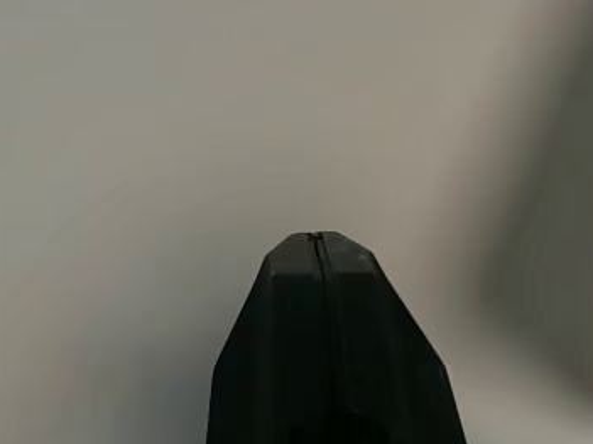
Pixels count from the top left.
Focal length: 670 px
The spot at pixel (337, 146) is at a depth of 204 millimetres.
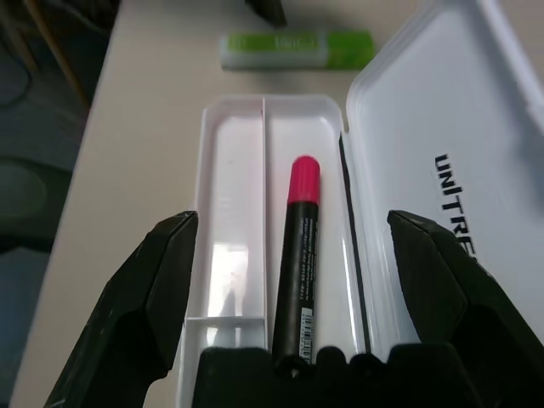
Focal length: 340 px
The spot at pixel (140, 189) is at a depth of 194 millimetres.
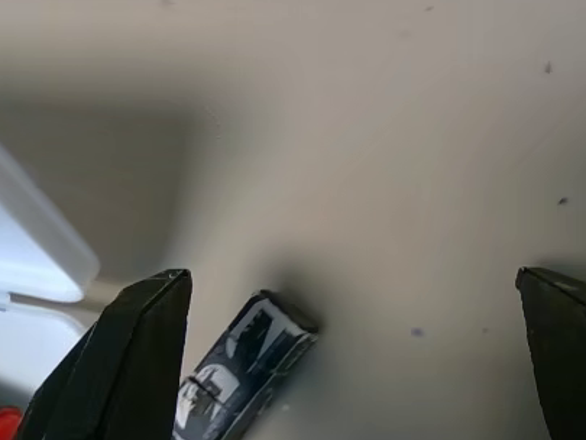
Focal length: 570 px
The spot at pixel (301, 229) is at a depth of 143 millimetres.
